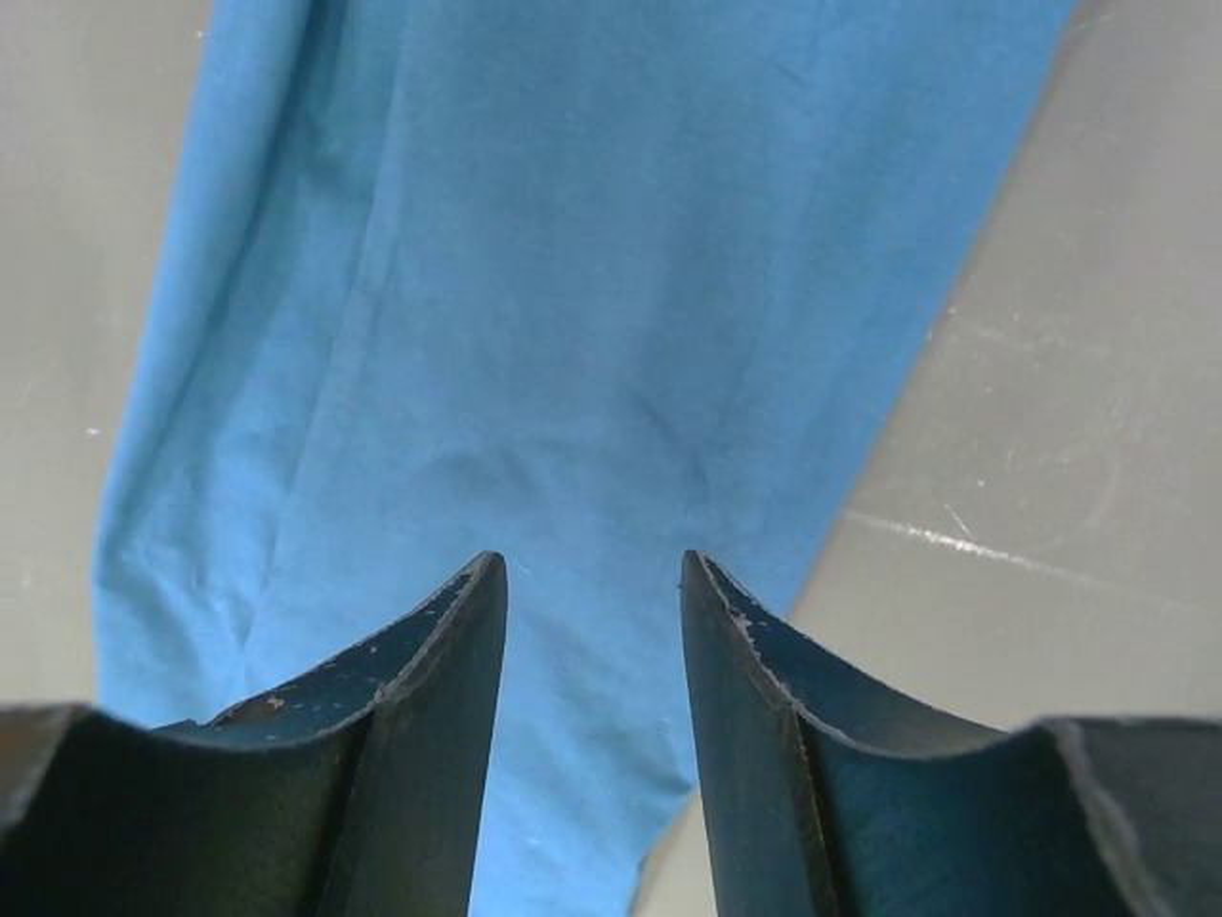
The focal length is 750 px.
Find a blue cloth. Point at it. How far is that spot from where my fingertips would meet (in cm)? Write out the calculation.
Where the fingertips would meet: at (592, 566), depth ~ 14.9 cm
Blue cloth: at (569, 285), depth ~ 19.1 cm
Forward = object depth - fingertip depth = 19.1 - 14.9 = 4.2 cm
Right of the fingertips ~ -0.7 cm
Down from the fingertips ~ -6.6 cm
Total distance = sqrt(forward**2 + right**2 + down**2) = sqrt(4.2**2 + (-0.7)**2 + (-6.6)**2) = 7.9 cm
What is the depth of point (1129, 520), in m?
0.186
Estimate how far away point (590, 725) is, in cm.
23.1
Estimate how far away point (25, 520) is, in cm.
26.6
